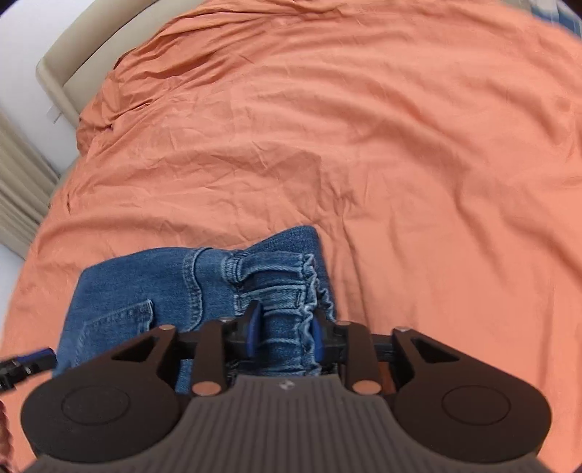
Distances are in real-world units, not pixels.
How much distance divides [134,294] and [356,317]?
164mm

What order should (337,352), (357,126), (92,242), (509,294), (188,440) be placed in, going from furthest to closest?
(92,242), (357,126), (509,294), (337,352), (188,440)

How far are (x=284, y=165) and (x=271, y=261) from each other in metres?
0.13

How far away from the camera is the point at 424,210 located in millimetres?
175

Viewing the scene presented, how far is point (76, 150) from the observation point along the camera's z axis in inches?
47.47

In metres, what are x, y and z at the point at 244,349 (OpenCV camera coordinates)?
(-0.015, 0.036, 0.088)

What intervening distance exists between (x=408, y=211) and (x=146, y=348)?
0.590 feet

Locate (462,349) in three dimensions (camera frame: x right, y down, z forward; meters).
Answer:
(0.099, 0.058, 0.120)

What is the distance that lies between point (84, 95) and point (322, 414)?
58.06 inches

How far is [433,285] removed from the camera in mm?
147

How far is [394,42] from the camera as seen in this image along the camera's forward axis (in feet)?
1.04

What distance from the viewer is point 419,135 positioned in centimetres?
20.4

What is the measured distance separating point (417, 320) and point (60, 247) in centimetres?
59.3

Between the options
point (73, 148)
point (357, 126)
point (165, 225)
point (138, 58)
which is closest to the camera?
point (357, 126)

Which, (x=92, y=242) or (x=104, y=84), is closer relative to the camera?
(x=92, y=242)

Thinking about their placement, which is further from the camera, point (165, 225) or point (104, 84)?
point (104, 84)

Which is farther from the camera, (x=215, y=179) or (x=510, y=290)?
(x=215, y=179)

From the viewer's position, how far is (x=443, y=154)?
18.7 cm

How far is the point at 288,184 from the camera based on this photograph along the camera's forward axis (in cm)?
23.8

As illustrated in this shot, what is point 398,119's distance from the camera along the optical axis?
22.2 cm

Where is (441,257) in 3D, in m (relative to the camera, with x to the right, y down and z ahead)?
(0.099, 0.007, 0.153)

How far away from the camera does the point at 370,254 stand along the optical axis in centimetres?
17.6

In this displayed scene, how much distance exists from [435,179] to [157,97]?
0.73 m
